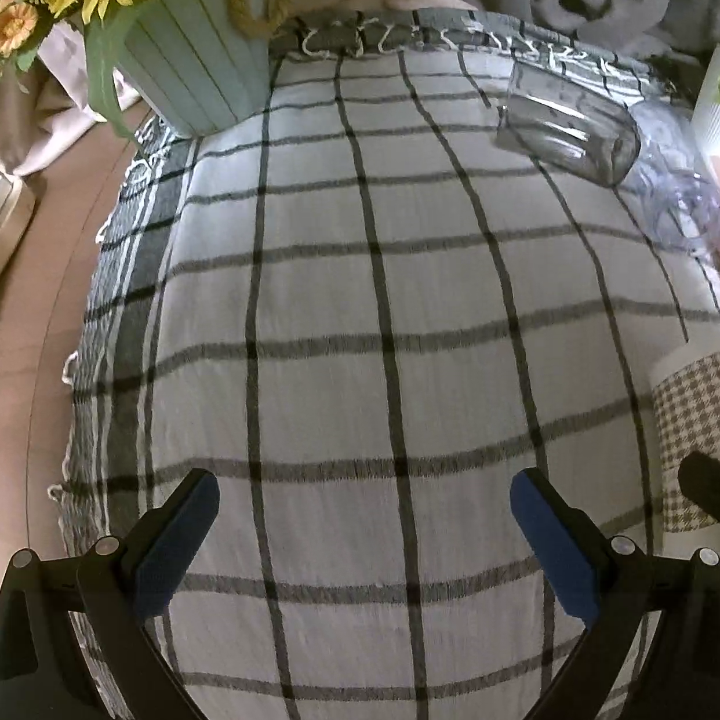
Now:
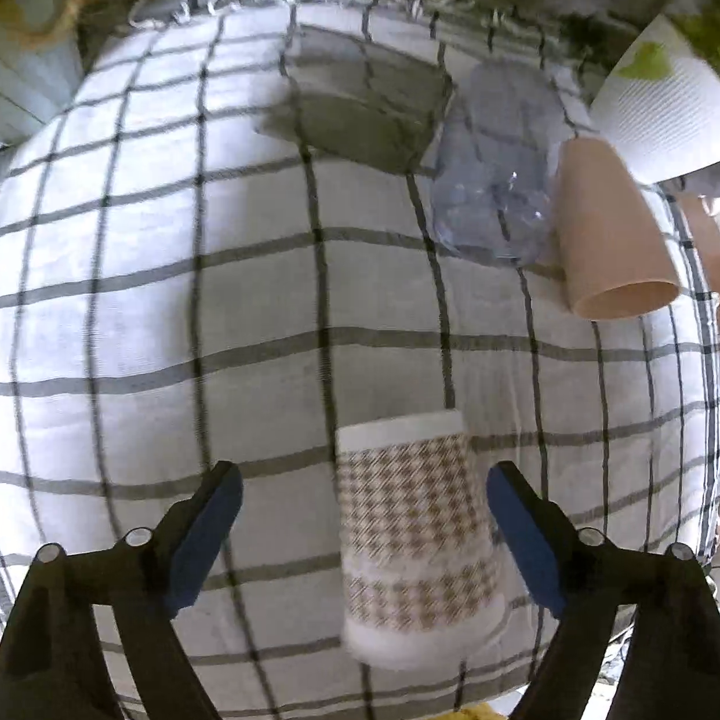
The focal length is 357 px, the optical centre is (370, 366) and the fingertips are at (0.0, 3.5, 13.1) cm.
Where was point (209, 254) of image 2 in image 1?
[496, 232]
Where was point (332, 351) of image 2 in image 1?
[615, 317]
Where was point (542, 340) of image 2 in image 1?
out of view
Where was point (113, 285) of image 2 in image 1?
[398, 249]
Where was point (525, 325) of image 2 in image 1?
[714, 305]
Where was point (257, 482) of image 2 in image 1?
[575, 437]
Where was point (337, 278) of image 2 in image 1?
[603, 261]
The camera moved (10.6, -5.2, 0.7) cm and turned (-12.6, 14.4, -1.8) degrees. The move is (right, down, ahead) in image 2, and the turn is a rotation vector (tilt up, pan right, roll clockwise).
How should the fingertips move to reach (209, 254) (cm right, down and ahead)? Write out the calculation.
Match in image 1: (496, 232)
Lens distortion: too large to triangulate
Depth by eye ≈ 15.6 cm
Right of the camera ≈ -7.9 cm
Down from the camera ≈ -5.5 cm
Offset = (right, down, depth) - fingertips = (-7.9, -5.5, 15.6) - (0.0, 3.5, 13.1) = (-7.9, -9.0, 2.5) cm
Would the fingertips close on that exact spot? no
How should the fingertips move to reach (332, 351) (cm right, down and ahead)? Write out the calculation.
Match in image 1: (615, 317)
Lens distortion: too large to triangulate
Depth by eye ≈ 16.5 cm
Right of the camera = (x - centre x) × depth / focal length = (332 - 370) × 16.5 / 357 = -1.8 cm
Down from the camera = (y - centre y) × depth / focal length = (351 - 366) × 16.5 / 357 = -0.7 cm
Offset = (right, down, depth) - fingertips = (-1.8, -0.7, 16.5) - (0.0, 3.5, 13.1) = (-1.8, -4.2, 3.4) cm
Would the fingertips close on that exact spot? no
